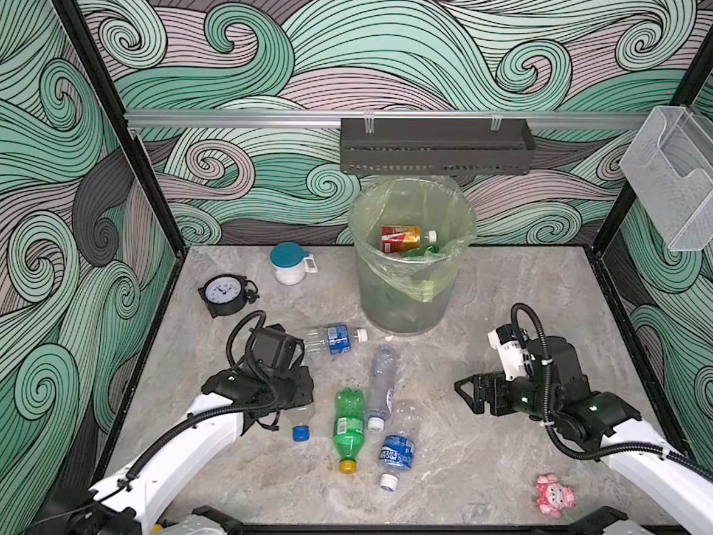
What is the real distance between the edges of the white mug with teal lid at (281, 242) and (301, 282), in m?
0.12
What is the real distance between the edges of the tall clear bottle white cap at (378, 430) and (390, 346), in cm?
18.9
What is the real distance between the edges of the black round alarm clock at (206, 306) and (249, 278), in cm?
12.5
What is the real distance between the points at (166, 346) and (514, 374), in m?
0.77
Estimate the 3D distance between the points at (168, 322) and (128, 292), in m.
0.11
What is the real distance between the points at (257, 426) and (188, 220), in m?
0.74
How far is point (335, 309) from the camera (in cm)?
110.1
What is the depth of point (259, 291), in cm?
113.6
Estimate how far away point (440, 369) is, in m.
0.99
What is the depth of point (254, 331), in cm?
67.1
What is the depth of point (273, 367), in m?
0.66
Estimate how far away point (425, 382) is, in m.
0.97
